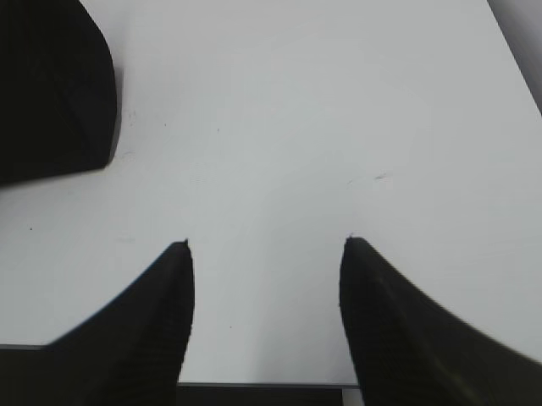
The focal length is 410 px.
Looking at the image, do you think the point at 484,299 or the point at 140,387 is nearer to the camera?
the point at 140,387

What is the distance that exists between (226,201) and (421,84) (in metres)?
0.271

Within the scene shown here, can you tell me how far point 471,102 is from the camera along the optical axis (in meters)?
0.469

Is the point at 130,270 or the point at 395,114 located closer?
the point at 130,270

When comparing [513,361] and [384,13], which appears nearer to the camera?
[513,361]

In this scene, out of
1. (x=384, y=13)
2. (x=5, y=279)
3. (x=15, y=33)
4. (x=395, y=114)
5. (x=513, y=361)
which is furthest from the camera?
(x=384, y=13)

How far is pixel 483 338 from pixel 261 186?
13.20 inches

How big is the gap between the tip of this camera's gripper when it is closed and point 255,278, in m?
0.235

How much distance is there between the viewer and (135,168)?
1.368 feet

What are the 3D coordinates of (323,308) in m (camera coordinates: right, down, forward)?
(0.040, 0.097, 0.336)

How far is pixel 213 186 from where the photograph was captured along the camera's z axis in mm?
404

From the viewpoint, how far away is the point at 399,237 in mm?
372

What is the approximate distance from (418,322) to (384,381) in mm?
17

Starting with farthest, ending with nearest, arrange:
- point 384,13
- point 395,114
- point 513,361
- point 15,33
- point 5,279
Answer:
point 384,13, point 395,114, point 5,279, point 15,33, point 513,361

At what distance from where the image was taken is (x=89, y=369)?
2.49 inches

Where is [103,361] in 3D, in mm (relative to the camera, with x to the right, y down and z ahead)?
(-26, 27, 65)

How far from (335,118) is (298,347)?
0.246 m

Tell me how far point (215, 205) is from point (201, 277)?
7.2cm

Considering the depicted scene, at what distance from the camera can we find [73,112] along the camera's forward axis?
35.9cm

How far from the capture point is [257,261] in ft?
1.175

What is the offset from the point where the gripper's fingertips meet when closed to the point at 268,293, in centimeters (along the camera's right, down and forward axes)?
(-0.2, 6.2, 22.1)

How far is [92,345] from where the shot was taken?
7.0 cm

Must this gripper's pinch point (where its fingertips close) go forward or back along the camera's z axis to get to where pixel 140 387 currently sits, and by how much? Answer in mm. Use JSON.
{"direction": "back", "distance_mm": 48}

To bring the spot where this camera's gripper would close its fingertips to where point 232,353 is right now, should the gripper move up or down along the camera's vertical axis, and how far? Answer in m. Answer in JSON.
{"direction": "down", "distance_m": 0.100}

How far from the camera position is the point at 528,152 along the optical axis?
0.427 metres

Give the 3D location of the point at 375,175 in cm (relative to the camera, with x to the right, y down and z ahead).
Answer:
(10.2, -1.2, 41.1)

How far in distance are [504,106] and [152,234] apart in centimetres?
39.9
